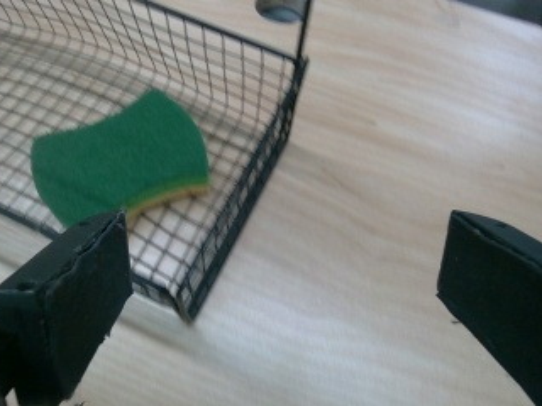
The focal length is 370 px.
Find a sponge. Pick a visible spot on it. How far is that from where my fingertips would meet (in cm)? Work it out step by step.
Where the fingertips would meet: pixel (280, 224), depth ≈ 11.2 cm
Sponge: pixel (121, 159), depth ≈ 22.0 cm
Ahead = object depth - fingertip depth = 22.0 - 11.2 = 10.8 cm
Right of the fingertips ≈ -8.7 cm
Down from the fingertips ≈ -3.2 cm
Straight-line distance = √(ahead² + right² + down²) = √(10.8² + (-8.7)² + (-3.2)²) = 14.2 cm
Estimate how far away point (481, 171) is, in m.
0.265
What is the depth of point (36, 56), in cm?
29.1
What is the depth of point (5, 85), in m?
0.276
